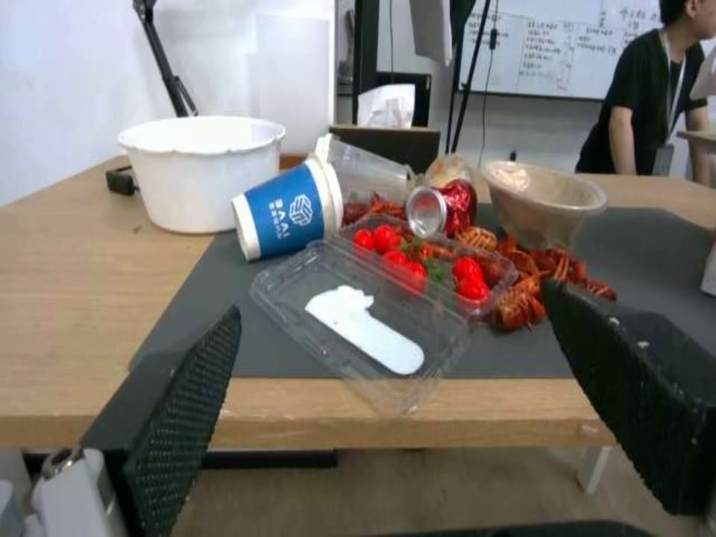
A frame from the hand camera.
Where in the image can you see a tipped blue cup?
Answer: column 287, row 212
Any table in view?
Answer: Yes.
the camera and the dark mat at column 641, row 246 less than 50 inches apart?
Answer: Yes.
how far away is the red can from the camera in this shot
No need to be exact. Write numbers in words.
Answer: Seventeen inches.
